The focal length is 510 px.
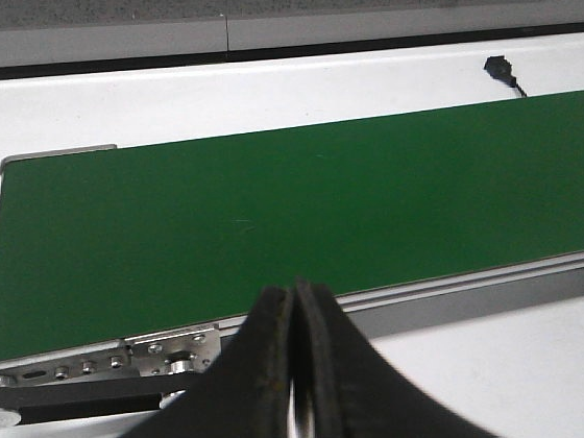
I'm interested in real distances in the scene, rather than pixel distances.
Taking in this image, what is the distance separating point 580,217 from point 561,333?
87mm

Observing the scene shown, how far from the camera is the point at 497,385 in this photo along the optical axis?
0.349 m

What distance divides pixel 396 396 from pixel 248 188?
0.946 ft

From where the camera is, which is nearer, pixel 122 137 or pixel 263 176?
pixel 263 176

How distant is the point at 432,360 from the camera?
0.358 meters

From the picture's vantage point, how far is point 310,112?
0.509m

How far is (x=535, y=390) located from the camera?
349mm

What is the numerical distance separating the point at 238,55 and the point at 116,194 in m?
0.268

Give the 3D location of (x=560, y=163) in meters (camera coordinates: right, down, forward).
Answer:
(0.199, -0.042, 0.382)

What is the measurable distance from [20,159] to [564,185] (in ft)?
1.262

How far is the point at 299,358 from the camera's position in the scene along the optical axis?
110 mm

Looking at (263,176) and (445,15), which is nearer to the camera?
(263,176)

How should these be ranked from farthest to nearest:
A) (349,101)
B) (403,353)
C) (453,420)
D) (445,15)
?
(445,15) → (349,101) → (403,353) → (453,420)

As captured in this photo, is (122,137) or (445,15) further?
(445,15)

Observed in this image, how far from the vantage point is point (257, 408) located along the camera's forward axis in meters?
0.070

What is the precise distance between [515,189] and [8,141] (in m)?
0.426

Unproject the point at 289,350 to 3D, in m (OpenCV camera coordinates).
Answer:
(-0.001, 0.026, 0.100)

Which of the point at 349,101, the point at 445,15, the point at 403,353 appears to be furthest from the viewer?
the point at 445,15

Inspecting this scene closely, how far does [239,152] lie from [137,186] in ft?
0.249

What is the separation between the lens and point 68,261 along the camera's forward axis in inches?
12.32

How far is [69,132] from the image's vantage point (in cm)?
47.2

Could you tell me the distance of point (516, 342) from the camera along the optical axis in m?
0.369

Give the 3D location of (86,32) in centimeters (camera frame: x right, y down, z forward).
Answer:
(-20.0, -18.0, 49.3)
